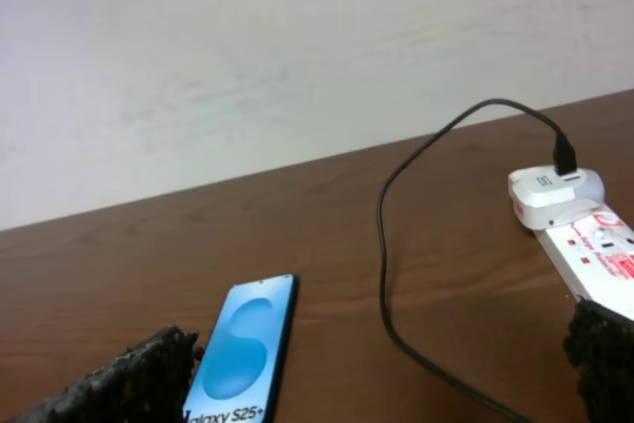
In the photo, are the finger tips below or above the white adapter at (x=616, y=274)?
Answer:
below
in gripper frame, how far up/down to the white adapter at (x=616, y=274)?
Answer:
3.1 inches down
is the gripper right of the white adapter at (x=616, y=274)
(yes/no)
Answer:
no
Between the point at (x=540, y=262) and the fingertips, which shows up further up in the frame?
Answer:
the point at (x=540, y=262)
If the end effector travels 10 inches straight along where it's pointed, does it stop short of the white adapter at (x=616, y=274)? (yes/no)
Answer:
no
